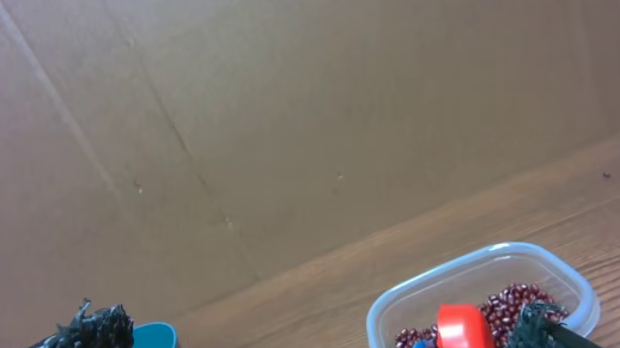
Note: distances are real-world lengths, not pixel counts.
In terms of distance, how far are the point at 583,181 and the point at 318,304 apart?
38.6 cm

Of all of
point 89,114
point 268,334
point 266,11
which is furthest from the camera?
point 89,114

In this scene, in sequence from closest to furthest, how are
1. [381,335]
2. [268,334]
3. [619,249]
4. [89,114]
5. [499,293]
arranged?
1. [381,335]
2. [499,293]
3. [619,249]
4. [268,334]
5. [89,114]

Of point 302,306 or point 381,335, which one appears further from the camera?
point 302,306

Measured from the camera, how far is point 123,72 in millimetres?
565

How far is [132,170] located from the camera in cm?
60.2

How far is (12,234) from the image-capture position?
0.63 m

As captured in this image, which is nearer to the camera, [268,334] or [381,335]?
[381,335]

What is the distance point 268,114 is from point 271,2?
151 millimetres

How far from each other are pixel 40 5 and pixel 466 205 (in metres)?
0.66

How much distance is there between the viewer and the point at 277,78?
563 mm

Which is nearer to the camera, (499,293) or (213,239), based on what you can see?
(499,293)

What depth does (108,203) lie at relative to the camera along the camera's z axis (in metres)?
0.62

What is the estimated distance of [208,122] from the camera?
1.904ft

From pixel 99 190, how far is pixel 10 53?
22.2 cm

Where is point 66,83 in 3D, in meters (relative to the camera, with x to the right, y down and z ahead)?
(-0.348, -0.130, 0.570)

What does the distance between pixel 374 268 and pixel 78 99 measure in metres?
0.49

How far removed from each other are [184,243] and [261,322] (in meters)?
0.19

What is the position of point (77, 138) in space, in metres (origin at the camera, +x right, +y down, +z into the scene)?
(-0.346, -0.053, 0.590)

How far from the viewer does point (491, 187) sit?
0.59m

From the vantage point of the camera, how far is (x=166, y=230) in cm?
62.6

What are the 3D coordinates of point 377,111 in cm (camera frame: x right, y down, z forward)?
(10.0, -9.1, 57.3)

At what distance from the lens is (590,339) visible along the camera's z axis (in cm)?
29.2
